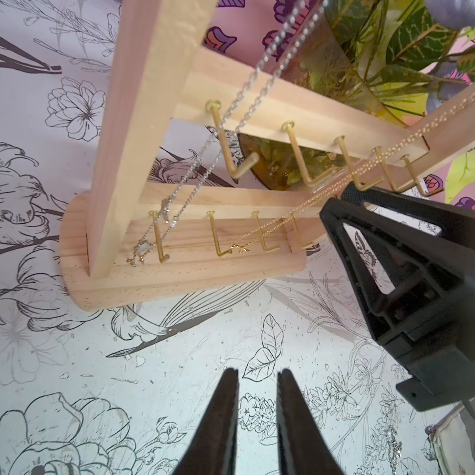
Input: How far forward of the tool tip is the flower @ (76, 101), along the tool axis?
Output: About 0.213 m, forward only.
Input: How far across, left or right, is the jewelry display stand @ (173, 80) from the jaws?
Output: Around 0.025 m left.
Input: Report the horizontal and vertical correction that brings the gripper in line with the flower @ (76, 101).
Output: Move 0.173 m left and 0.078 m up.
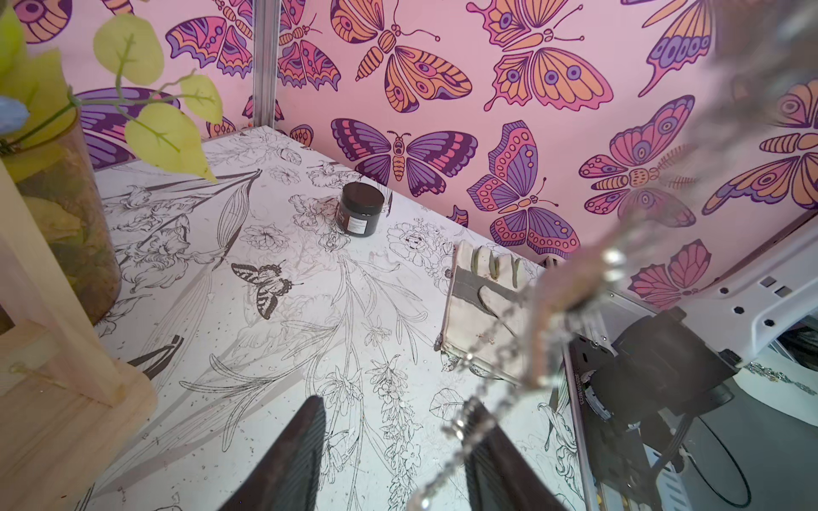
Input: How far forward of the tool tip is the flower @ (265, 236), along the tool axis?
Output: About 0.318 m, forward only.
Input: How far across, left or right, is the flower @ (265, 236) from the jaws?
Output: Around 0.188 m left.
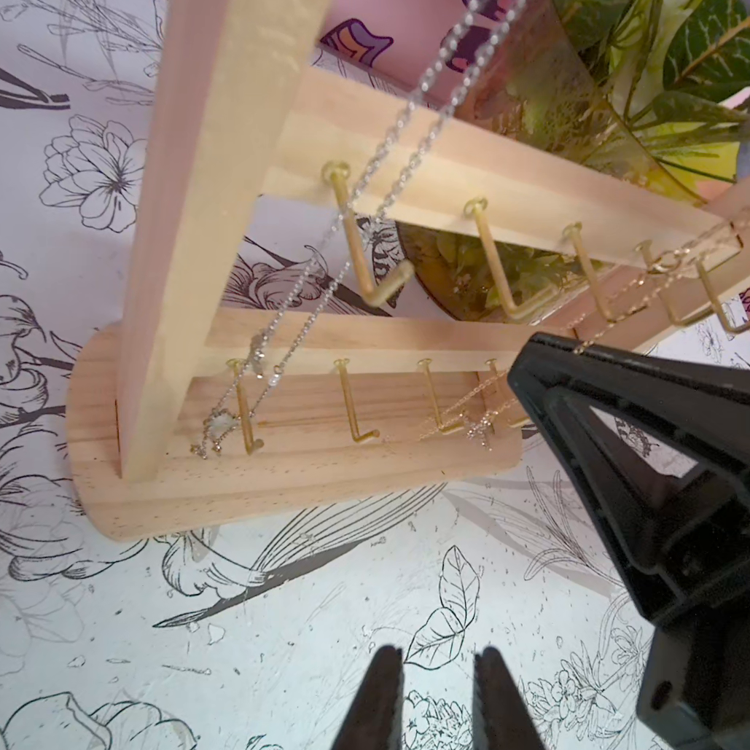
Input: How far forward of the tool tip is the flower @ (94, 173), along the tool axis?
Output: About 0.208 m, forward only.
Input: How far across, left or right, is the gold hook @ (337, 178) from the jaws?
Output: Around 0.022 m left.
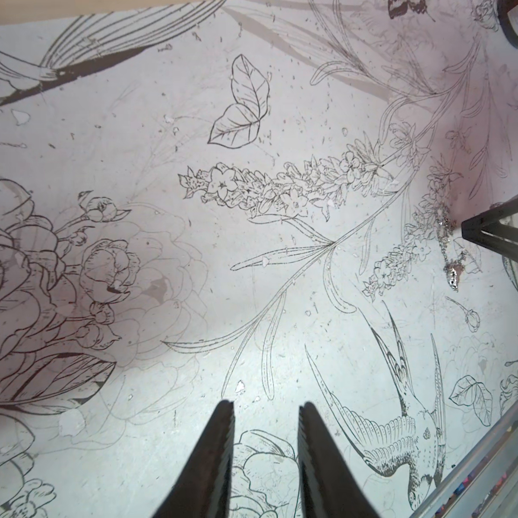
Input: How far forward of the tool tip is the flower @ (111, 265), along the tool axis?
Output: About 0.075 m, forward only.
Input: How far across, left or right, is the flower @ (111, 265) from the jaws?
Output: Around 0.085 m left.
